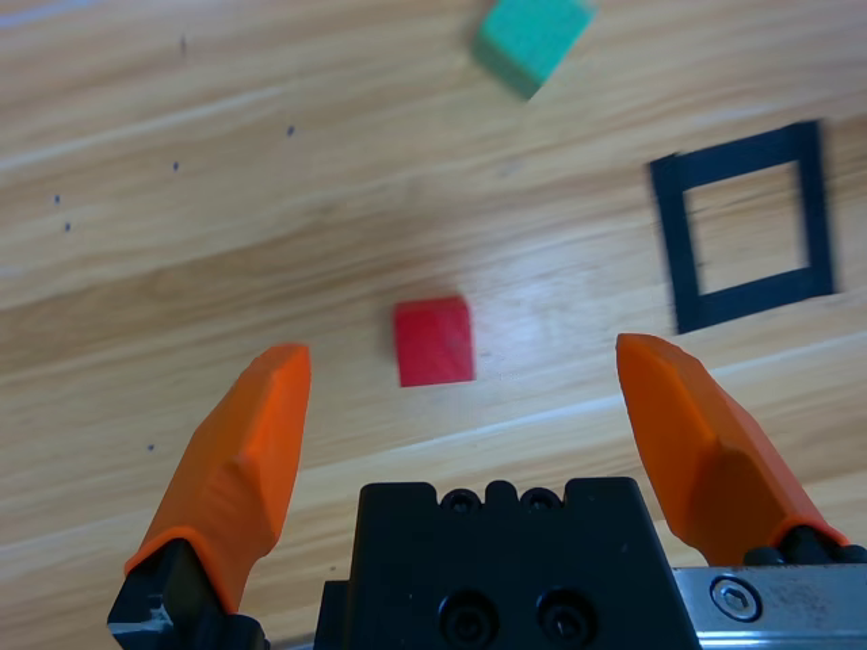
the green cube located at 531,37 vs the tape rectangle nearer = The green cube.
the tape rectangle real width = 0.099 metres.
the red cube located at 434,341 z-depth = 0.274 metres.
